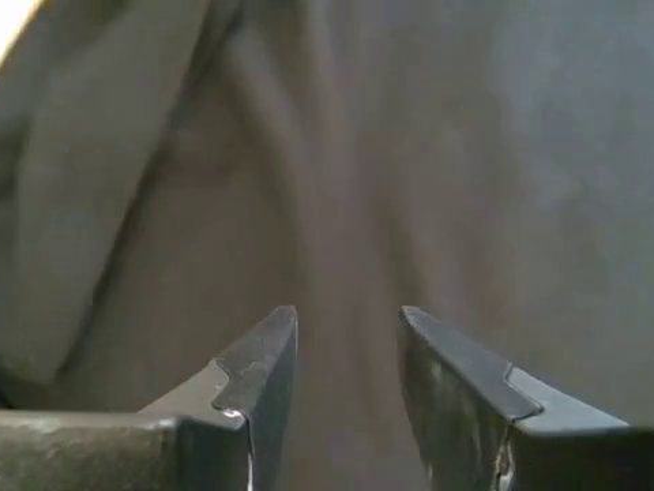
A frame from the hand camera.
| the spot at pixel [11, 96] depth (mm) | 151 |
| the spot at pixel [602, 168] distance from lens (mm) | 224 |
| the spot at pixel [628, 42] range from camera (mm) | 230 |
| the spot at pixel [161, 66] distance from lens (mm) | 164 |
